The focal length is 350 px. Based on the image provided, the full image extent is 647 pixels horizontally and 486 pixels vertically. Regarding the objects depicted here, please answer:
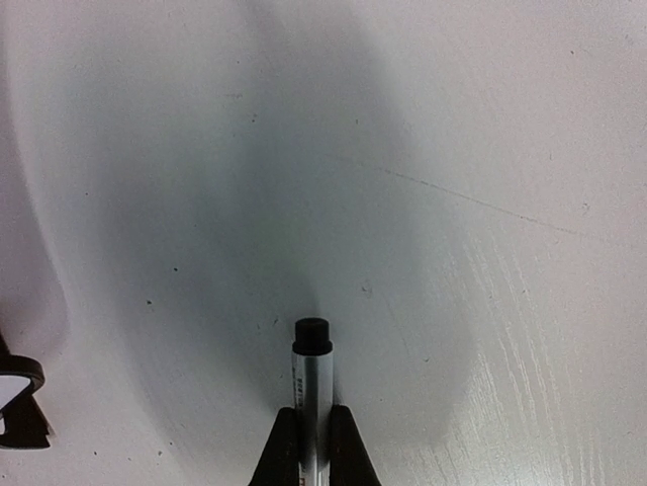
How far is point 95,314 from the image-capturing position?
0.105 meters

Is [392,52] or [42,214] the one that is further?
[42,214]

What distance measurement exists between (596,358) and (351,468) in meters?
0.087

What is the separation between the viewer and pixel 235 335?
0.321ft

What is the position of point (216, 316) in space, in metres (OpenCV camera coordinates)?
(-0.029, 0.021, 0.098)

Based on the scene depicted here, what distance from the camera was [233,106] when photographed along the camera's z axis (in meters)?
0.093

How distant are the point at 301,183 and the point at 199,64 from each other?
51 mm

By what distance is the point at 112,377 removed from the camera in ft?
0.349

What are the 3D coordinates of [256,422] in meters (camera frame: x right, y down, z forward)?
(-0.019, 0.056, 0.099)

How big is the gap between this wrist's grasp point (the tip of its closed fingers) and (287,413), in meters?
0.014

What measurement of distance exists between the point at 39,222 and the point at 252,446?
0.115 m

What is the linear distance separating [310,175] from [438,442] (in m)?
0.089

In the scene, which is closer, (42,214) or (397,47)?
(397,47)

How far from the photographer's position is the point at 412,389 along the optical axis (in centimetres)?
9.2

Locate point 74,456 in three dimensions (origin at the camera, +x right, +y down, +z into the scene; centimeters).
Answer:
(-11.4, 10.0, 11.5)

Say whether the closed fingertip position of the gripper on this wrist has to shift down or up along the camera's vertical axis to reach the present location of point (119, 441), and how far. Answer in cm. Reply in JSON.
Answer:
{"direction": "down", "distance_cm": 2.8}

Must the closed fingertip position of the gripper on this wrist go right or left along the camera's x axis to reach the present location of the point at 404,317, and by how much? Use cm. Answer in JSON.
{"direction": "right", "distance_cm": 2.2}

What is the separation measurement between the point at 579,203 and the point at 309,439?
104 mm

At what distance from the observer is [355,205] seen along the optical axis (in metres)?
0.091

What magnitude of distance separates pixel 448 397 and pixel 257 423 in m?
0.059

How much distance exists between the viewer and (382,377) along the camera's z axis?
93mm

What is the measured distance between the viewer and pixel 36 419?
0.366 ft

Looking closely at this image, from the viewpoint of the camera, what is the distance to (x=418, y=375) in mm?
92

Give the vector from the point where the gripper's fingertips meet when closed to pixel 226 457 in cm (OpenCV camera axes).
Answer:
(-3.3, 2.2, 0.8)
